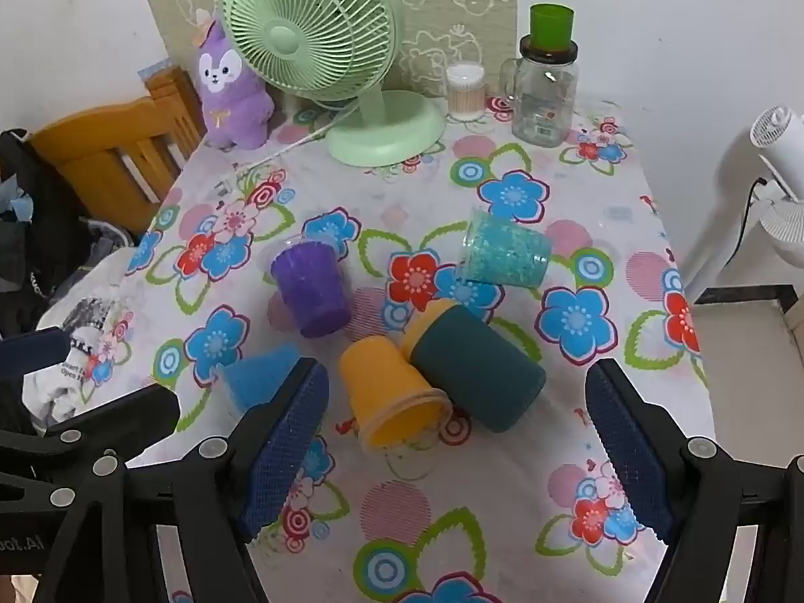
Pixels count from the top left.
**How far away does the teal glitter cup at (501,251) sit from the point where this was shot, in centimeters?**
36.4cm.

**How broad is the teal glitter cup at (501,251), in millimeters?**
81mm.

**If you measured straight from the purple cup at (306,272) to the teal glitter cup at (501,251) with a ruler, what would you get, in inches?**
7.0in.

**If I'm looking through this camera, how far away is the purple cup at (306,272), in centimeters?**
35.6cm.

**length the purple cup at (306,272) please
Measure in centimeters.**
9.1cm.

